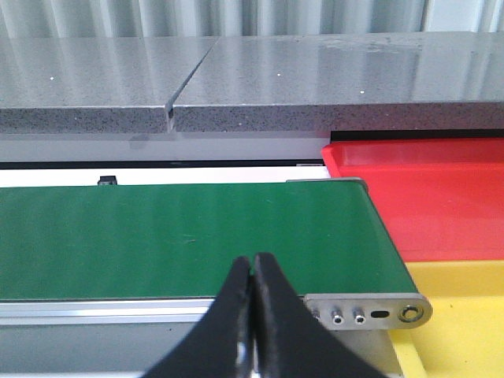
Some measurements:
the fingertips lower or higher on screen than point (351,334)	higher
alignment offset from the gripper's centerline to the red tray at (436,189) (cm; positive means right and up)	[23.2, -11.5]
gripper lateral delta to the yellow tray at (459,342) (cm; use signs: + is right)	15.5
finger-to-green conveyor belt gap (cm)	22.0
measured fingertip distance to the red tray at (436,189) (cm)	44.7
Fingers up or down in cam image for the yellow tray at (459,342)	down
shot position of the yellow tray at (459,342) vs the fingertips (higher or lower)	lower
